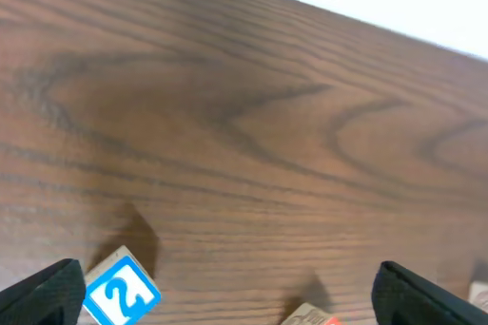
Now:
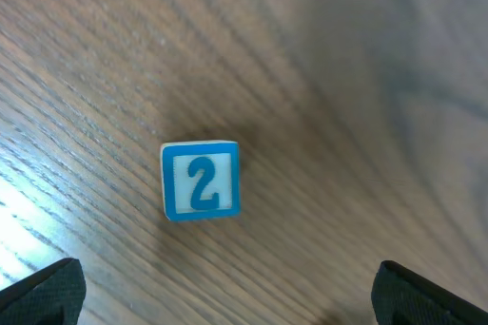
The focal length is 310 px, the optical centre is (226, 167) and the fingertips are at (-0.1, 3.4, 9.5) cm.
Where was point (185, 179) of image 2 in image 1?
[108, 302]
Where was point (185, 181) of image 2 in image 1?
[108, 304]
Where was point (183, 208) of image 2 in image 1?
[120, 322]
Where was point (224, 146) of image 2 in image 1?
[122, 262]
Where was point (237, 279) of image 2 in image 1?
out of view
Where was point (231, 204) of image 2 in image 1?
[153, 295]
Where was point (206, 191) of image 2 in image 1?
[129, 299]
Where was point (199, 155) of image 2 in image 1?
[108, 280]
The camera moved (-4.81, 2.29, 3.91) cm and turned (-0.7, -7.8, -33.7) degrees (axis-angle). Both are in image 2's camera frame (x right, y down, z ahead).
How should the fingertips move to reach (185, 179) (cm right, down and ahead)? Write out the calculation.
Same point in image 1: (108, 302)
Lens distortion: small
With the camera's turn undone = (108, 302) rotated by (0.7, 7.8, 33.7) degrees = (103, 219)
Disparity in x = 103 - 185 = -82 px
Pixels from centre = 103 - 226 = -123 px
Depth = (focal length × move right - pixels from centre × move ahead) / disparity = (310 × (-4.81) - (-123) × 3.91) / (-82) = (-1491.1 - (-480.93)) / (-82) = -1010.17 / (-82) = 12.3 cm
Right of the camera = (x - centre x) × depth / focal length = (185 - 226) × 12.3 / 310 = -1.6 cm
Down from the camera = (y - centre y) × depth / focal length = (179 - 167) × 12.3 / 310 = 0.5 cm
From the fingertips = (right, down, depth) - fingertips = (-1.6, 0.5, 12.3) - (-0.1, 3.4, 9.5) = (-1.5, -2.9, 2.8) cm
If I closed now, would that point be between the fingertips? no
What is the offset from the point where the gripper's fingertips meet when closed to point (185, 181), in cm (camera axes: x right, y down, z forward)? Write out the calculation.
Same point in image 1: (108, 304)
Lens distortion: small
With the camera's turn undone = (108, 304) rotated by (0.7, 7.8, 33.7) degrees = (102, 221)
Disparity in x = 102 - 185 = -83 px
Pixels from centre = 102 - 226 = -124 px
Depth = (focal length × move right - pixels from centre × move ahead) / disparity = (310 × (-4.81) - (-124) × 3.91) / (-83) = (-1491.1 - (-484.84)) / (-83) = -1006.26 / (-83) = 12.1 cm
Right of the camera = (x - centre x) × depth / focal length = (185 - 226) × 12.1 / 310 = -1.6 cm
Down from the camera = (y - centre y) × depth / focal length = (181 - 167) × 12.1 / 310 = 0.5 cm
From the fingertips = (right, down, depth) - fingertips = (-1.6, 0.5, 12.1) - (-0.1, 3.4, 9.5) = (-1.5, -2.9, 2.6) cm
If I closed now, would that point be between the fingertips? no
